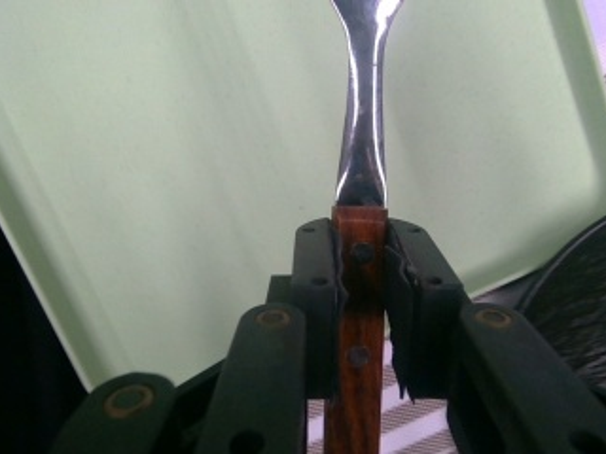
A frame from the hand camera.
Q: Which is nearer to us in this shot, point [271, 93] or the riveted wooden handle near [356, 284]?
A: riveted wooden handle near [356, 284]
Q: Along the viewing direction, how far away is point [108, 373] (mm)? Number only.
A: 197
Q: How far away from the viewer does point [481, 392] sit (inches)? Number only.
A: 2.3
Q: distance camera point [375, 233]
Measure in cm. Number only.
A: 9.4
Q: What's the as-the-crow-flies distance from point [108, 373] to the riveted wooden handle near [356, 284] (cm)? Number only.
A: 15.6
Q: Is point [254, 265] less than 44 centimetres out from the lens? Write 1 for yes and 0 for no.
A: 1
